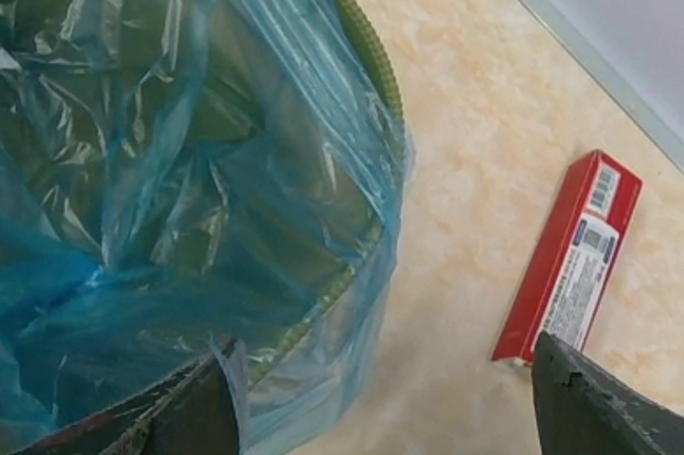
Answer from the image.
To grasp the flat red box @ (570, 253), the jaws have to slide right.
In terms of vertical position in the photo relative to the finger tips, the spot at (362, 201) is further up.
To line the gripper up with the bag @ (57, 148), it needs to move 12.7 cm left.
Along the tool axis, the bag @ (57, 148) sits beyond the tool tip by 11.6 cm.
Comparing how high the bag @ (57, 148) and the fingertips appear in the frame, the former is higher.
